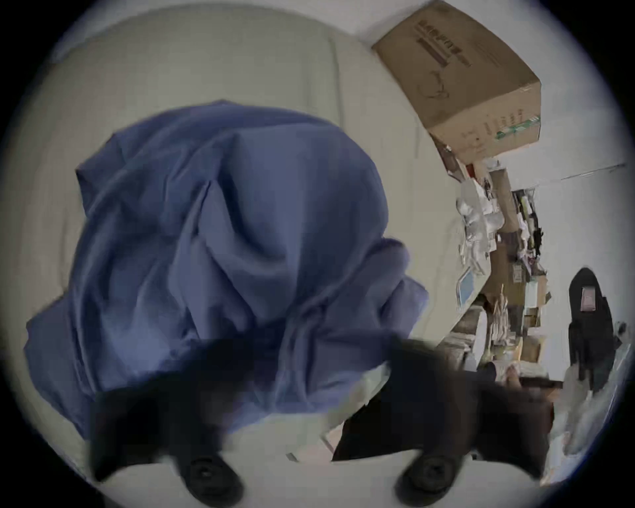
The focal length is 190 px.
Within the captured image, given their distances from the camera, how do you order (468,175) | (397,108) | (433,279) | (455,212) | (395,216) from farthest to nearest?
(468,175) → (455,212) → (397,108) → (433,279) → (395,216)

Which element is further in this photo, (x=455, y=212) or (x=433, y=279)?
(x=455, y=212)

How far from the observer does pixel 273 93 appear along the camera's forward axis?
7.69 inches

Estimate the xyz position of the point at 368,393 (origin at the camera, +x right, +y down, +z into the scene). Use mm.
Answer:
(74, 201, 218)

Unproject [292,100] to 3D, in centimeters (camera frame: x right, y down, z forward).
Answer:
(-3.6, -22.2, 20.9)

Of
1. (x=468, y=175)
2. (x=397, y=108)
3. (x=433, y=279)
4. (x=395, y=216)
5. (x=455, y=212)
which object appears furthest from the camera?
(x=468, y=175)

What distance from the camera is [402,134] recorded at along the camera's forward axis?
13.88 inches

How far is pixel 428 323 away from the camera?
31.2 cm

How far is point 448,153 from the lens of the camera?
56.1 cm

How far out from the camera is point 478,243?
1.642 ft

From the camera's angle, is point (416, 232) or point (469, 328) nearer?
point (416, 232)

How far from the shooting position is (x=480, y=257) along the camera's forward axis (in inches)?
20.18

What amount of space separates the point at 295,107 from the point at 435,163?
1.460ft

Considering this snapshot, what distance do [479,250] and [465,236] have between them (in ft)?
0.340

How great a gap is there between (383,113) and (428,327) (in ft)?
1.544

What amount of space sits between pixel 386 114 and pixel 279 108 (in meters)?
0.286

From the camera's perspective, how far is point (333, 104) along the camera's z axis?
0.249 meters

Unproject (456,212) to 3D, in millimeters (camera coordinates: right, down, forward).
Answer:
(425, -130, 467)

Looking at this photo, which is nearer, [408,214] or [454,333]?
[408,214]

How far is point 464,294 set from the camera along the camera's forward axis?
0.430 m

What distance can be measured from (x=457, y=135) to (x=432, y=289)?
0.620 meters

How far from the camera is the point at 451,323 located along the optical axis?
0.382 meters

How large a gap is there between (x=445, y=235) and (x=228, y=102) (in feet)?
1.631
